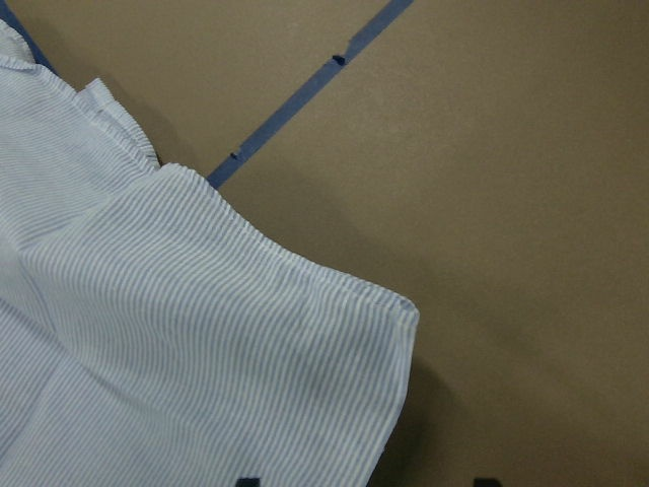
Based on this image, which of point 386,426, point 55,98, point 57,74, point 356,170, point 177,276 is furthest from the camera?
point 57,74

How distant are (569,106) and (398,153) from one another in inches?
2.91

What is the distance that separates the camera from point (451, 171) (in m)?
0.207

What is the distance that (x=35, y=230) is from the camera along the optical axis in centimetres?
21.0

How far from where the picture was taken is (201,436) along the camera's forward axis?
187 mm

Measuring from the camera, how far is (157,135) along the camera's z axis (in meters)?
0.260

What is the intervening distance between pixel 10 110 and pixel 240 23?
138 millimetres

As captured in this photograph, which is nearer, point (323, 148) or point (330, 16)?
point (323, 148)

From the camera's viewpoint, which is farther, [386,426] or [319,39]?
[319,39]

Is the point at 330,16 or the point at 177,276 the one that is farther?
the point at 330,16

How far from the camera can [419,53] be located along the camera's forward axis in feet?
0.745

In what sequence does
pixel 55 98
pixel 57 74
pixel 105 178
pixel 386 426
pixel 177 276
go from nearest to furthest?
1. pixel 386 426
2. pixel 177 276
3. pixel 105 178
4. pixel 55 98
5. pixel 57 74

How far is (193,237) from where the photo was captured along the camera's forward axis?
7.63 inches

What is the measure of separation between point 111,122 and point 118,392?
0.148 metres

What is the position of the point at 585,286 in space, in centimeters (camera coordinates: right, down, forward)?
(9.8, 1.7, 17.8)

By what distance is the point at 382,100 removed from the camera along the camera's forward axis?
22.6 cm

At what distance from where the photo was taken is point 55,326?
0.218m

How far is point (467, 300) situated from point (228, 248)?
0.100 metres

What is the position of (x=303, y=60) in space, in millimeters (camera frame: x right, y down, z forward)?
(-12, -95, 245)

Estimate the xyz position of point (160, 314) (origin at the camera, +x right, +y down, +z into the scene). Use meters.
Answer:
(-0.064, 0.028, 0.181)

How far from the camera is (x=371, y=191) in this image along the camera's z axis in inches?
8.44

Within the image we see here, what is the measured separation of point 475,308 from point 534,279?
2.6 centimetres

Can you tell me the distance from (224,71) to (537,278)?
19.2 centimetres
